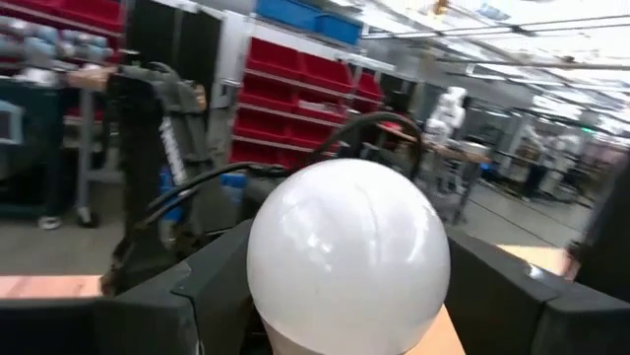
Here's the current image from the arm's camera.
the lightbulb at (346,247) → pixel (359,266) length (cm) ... 0.6
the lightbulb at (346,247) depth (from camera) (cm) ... 7.9
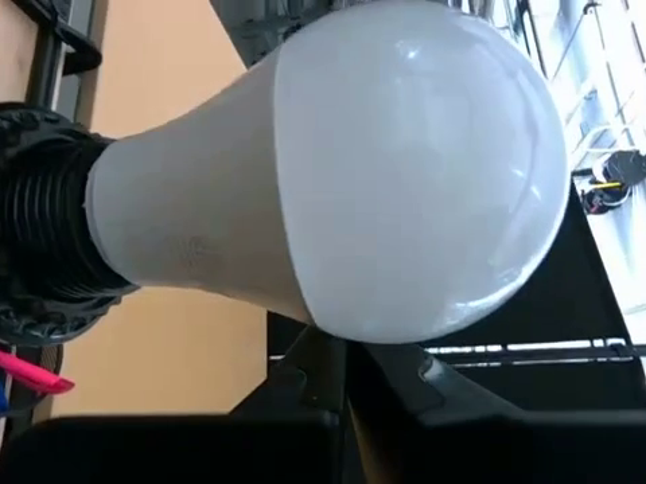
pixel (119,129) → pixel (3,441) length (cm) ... 42.2
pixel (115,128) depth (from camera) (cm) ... 60.9
